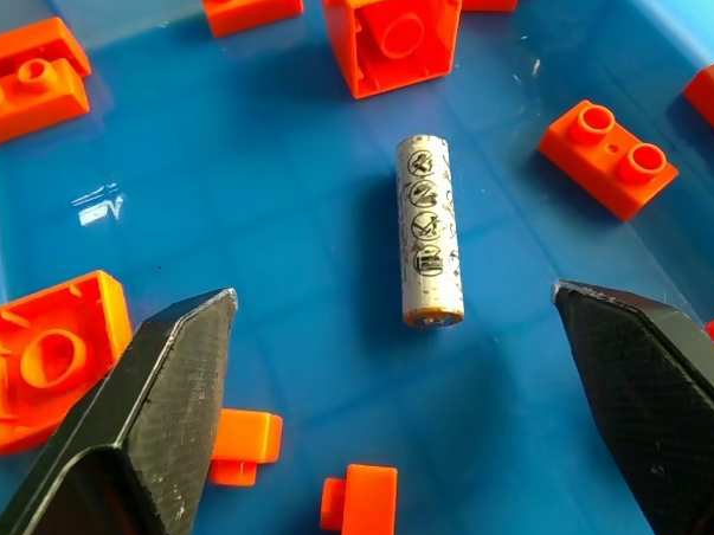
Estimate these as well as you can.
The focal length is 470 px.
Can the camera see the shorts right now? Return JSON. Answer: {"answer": false}
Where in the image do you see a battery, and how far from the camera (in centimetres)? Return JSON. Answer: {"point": [430, 230], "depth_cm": 11}
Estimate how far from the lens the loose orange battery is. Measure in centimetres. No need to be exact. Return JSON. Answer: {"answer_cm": null}
